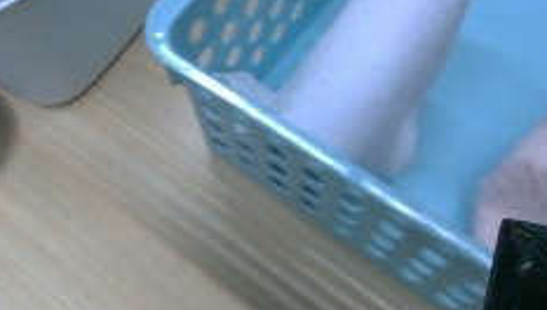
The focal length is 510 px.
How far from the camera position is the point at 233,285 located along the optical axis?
21.4 centimetres

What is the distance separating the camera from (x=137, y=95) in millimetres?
255

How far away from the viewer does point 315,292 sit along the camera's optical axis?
214 mm

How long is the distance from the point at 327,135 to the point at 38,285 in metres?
0.144

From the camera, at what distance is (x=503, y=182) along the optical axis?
0.202 m

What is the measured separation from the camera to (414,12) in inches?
7.37

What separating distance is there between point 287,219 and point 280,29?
87 millimetres

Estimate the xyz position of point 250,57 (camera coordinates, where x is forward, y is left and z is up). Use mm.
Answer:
(229, 11, 42)

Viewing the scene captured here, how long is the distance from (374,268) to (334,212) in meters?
0.042

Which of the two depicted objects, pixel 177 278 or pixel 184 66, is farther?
pixel 177 278

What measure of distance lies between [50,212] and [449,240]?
0.175m

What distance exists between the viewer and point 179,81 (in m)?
0.178

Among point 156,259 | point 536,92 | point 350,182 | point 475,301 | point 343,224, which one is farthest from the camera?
point 536,92

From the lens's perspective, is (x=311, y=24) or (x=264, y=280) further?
(x=311, y=24)

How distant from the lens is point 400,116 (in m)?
0.196

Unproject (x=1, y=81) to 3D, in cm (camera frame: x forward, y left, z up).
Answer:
(23.1, 13.0, 3.6)

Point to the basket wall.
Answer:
[329, 196]

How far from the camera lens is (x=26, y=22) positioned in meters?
0.193
